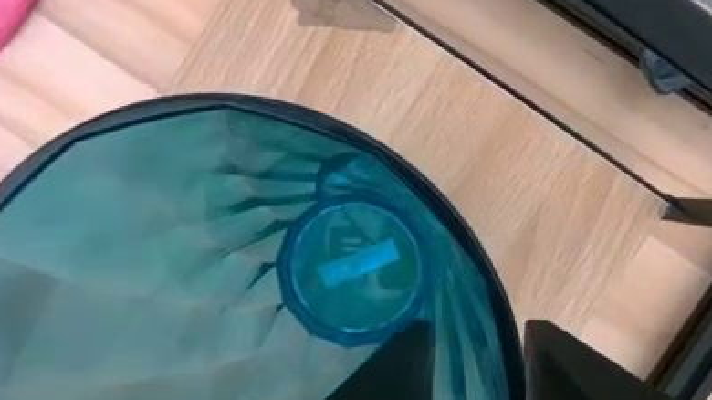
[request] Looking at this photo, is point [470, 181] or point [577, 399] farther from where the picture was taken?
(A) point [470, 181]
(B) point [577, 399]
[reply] A
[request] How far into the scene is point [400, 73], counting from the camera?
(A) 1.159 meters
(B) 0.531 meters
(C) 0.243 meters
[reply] C
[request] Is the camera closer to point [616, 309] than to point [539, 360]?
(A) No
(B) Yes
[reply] A
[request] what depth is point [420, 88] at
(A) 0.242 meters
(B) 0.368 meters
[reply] A
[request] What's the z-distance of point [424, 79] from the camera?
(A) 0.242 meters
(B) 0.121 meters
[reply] A
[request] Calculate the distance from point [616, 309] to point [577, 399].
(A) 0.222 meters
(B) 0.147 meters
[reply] A
